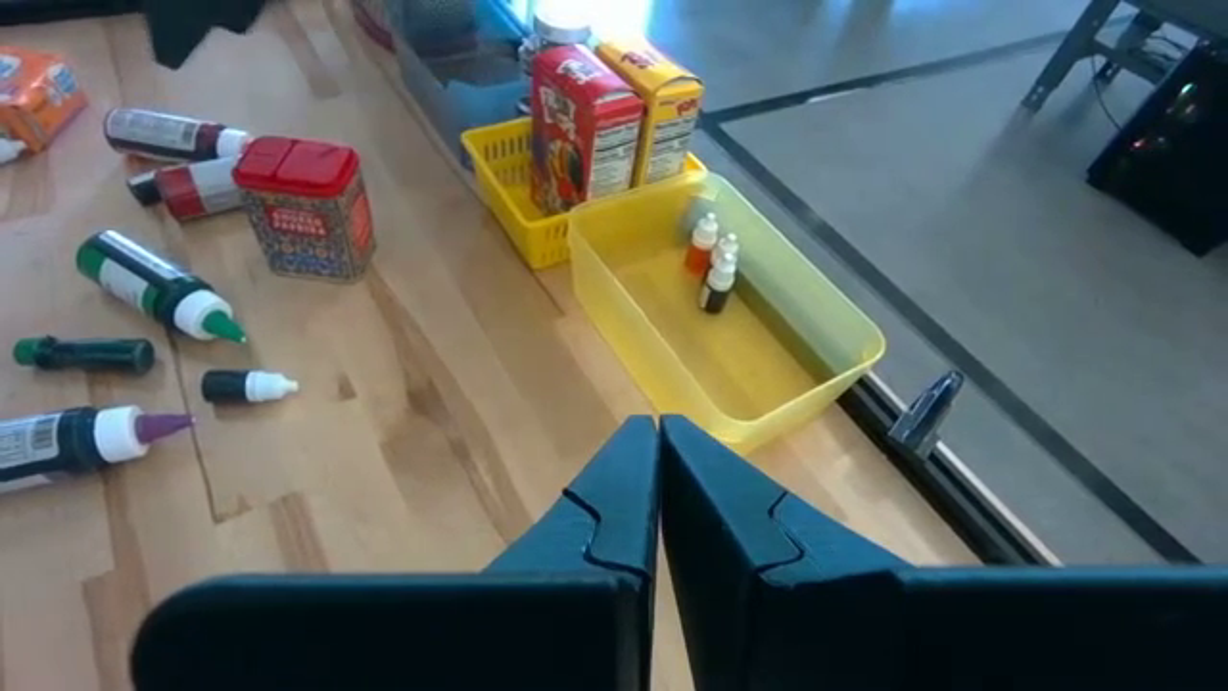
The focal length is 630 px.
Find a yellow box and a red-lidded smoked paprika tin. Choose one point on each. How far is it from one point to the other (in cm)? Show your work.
Yellow box: pixel (662, 83), depth ≈ 39.4 cm
Red-lidded smoked paprika tin: pixel (296, 173), depth ≈ 36.7 cm
Gap in the image plane ≈ 22.8 cm
Depth gap = 39.4 − 36.7 = 2.7 cm
Straight-line distance = √(gap in the image plane² + depth gap²) = √(22.8² + 2.7²) = 23.0 cm
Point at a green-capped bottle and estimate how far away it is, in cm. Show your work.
Position in the image: (135, 275)
Edge pixels: (83, 245), (245, 337)
Apparent size = √((245 − 83)² + (337 − 245)²) = 186 px
Actual size ≈ 11.6 cm
Depth = focal length × actual size ÷ apparent size = 630 × 11.6 ÷ 186 = 39.3 cm
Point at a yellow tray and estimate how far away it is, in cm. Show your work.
Position in the image: (743, 367)
Edge pixels: (633, 375), (778, 230)
Apparent size = √((778 − 633)² + (375 − 230)²) = 205 px
Actual size ≈ 13.9 cm
Depth = focal length × actual size ÷ apparent size = 630 × 13.9 ÷ 205 = 42.7 cm
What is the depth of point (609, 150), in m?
0.403
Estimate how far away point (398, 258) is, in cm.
44.4
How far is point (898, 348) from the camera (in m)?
1.597
